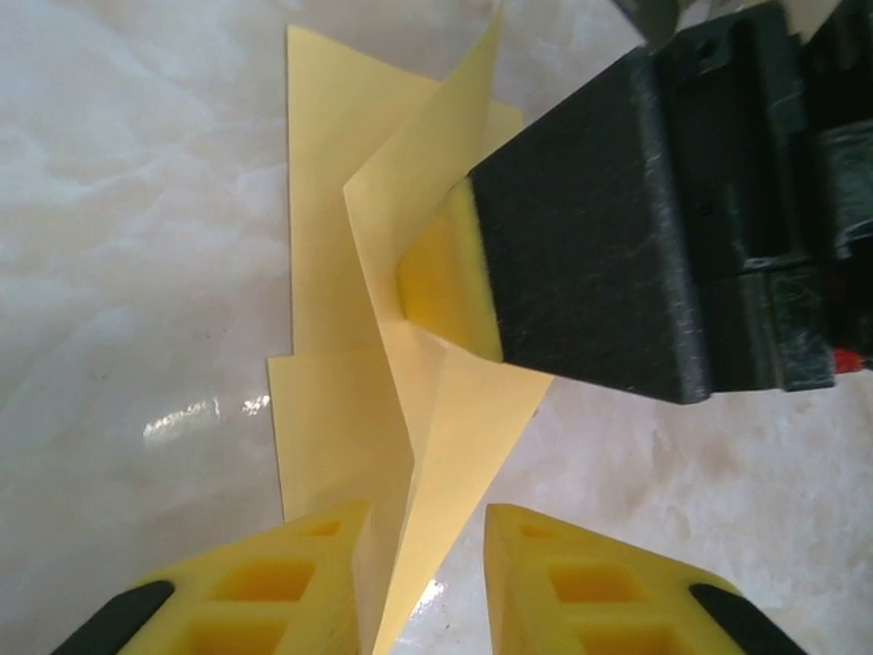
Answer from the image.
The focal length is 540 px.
What's the distance between the gripper's fingertips and the creased yellow sheet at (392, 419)? Use centimetres. Answer: The creased yellow sheet is located 5.9 cm from the end effector's fingertips.
